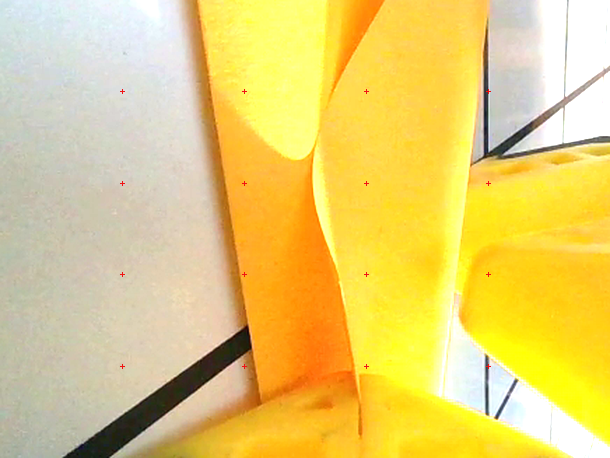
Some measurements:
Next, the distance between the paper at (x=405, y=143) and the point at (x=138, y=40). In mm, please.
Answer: 45 millimetres or so.
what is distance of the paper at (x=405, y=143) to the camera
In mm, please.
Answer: Around 89 millimetres.
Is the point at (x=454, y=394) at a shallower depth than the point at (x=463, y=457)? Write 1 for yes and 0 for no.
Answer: 0
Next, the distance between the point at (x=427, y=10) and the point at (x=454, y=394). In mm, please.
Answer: About 117 millimetres.
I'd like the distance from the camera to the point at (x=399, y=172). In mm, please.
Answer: It's 90 millimetres away.
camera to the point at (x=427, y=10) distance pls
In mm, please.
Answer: Around 86 millimetres.
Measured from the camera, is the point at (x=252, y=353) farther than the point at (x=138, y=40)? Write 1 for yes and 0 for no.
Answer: 1
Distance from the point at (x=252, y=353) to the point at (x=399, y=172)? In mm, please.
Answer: 37 millimetres or so.
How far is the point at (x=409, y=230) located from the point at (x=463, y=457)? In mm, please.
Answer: Straight line: 37 millimetres.
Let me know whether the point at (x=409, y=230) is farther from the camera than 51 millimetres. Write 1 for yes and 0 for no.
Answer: 1
